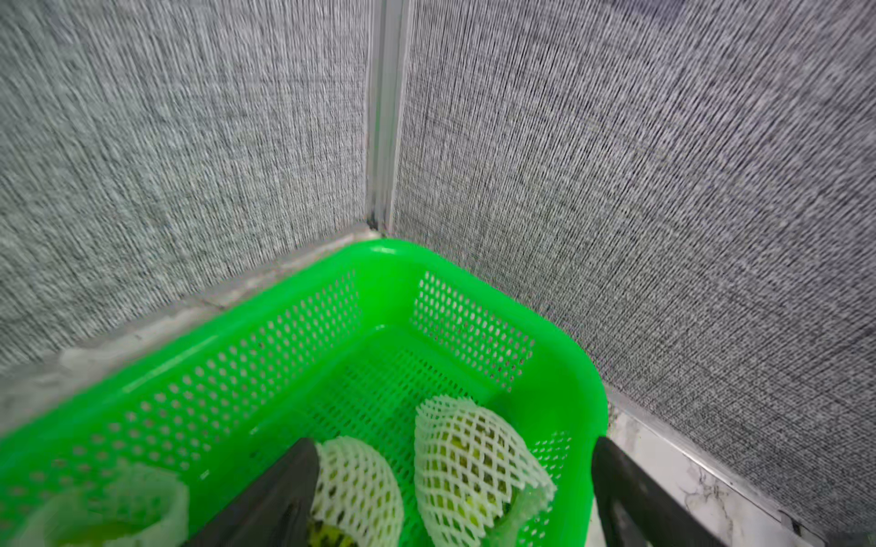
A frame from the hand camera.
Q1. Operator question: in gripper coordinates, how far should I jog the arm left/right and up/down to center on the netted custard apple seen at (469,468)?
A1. Right 13 millimeters, then down 94 millimeters.

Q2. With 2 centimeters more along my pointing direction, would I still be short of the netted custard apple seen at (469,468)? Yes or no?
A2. Yes.

